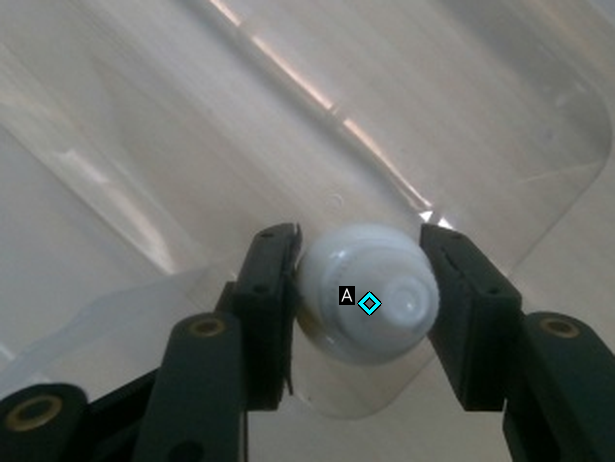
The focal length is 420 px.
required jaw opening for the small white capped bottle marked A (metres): 0.028
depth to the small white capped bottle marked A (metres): 0.074
